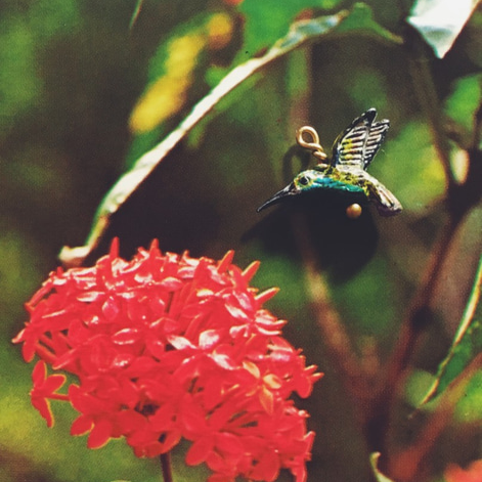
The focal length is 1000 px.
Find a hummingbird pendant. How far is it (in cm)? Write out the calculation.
Location: (345, 166)
Endpoints: (258, 208), (388, 129)
Span in pixels = sqrt((388 - 258)^2 + (208 - 129)^2) = 152 px
Real span ≈ 2.5 cm
Distance from the camera = focal length * real span / span in pixels = 1000 * 2.5 / 152 = 16.4 cm
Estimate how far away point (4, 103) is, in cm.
16.6
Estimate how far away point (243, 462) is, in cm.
13.8
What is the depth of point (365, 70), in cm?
16.6
